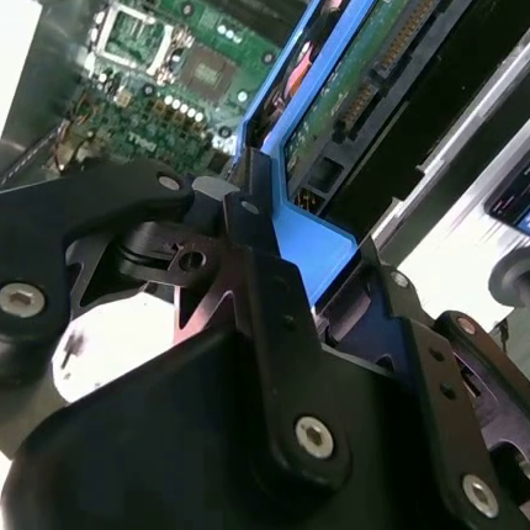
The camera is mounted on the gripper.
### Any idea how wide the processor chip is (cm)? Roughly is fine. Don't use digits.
Four centimetres.

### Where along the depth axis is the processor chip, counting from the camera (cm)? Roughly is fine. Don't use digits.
Forty-one centimetres.

